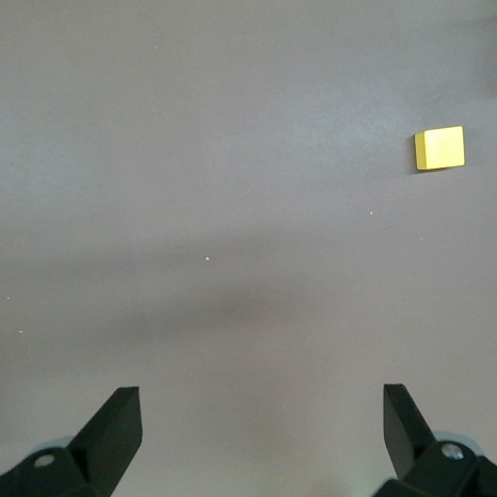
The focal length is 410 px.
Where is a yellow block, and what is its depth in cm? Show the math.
Position in the image: (439, 147)
Edge pixels: (416, 151), (462, 145)
Size in the image = sqrt((462 - 416)^2 + (151 - 145)^2) = 46 px
Actual size ≈ 5.9 cm
Distance from the camera = focal length * actual size / size in the image = 410 * 5.9 / 46 = 52.6 cm
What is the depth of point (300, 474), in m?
0.661
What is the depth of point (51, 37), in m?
0.562
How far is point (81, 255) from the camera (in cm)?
61.1
